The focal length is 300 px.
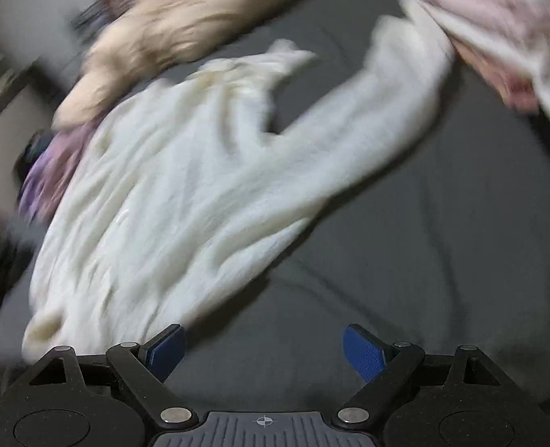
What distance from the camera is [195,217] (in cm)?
37.6

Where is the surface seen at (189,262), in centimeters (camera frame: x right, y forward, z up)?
(-9.8, 33.7, -4.4)

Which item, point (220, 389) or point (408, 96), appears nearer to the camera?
point (220, 389)

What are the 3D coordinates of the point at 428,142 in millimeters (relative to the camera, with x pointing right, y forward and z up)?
(186, 325, 102)

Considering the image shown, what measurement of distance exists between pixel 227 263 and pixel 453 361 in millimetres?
266

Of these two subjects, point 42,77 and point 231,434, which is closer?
point 231,434

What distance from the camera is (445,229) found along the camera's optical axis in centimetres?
25.2

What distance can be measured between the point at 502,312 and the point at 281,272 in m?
0.21

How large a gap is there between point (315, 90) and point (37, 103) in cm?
262.5

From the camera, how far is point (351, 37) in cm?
59.3

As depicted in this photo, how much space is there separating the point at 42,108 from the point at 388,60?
2711mm

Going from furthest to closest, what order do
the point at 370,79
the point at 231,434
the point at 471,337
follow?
the point at 370,79
the point at 471,337
the point at 231,434

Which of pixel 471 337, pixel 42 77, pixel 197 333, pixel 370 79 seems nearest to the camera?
pixel 471 337

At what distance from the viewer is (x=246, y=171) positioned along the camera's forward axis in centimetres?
38.6

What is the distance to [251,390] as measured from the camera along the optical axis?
0.753 feet

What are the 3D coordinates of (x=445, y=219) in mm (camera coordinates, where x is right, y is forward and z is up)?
(165, 259, 7)

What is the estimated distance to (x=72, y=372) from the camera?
0.196ft

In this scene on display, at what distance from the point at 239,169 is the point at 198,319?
0.20 m

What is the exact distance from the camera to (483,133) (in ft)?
0.98

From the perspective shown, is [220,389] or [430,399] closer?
[430,399]

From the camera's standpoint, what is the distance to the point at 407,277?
241 millimetres

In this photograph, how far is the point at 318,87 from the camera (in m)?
0.49

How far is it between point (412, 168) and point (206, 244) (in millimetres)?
251
